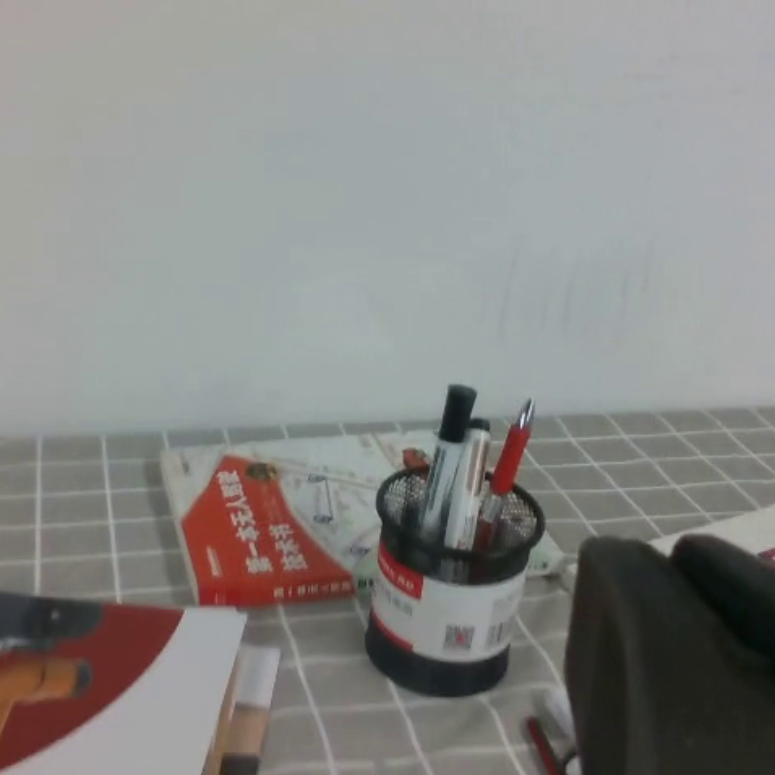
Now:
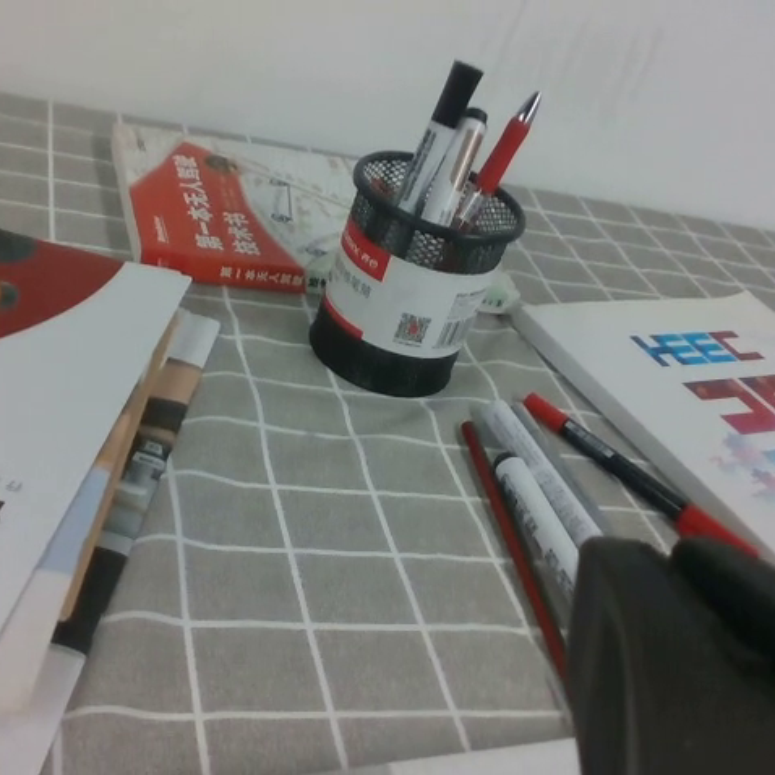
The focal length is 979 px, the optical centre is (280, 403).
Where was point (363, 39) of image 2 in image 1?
[371, 325]
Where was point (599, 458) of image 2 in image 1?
hidden
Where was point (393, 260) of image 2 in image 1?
[426, 580]
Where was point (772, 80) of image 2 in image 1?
[767, 277]
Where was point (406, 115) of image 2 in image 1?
[424, 378]
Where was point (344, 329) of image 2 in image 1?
[395, 643]
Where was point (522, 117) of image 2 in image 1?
[523, 419]
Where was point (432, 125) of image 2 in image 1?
[440, 443]
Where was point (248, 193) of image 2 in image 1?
[290, 498]
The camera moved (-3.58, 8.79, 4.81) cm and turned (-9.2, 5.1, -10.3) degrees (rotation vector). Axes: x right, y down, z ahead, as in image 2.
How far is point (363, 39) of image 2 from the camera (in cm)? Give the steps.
In image 1: (371, 325)
Lens distortion: small
Without the rotation = (371, 325) rotated by (9.2, -5.1, 10.3) degrees = (312, 175)
Disparity in y = 175 - 39 = 136 px
Pixels from centre = 175 - 403 = -228 px
Depth = (focal length × move down - pixels from centre × move ahead) / disparity = (979 × 8.79 - (-228) × 4.81) / 136 = (8605.41 - (-1096.68)) / 136 = 9702.09 / 136 = 71.3 cm
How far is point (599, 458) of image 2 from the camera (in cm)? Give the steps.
In image 1: hidden, so can't triangulate
Depth ≈ 51.3 cm
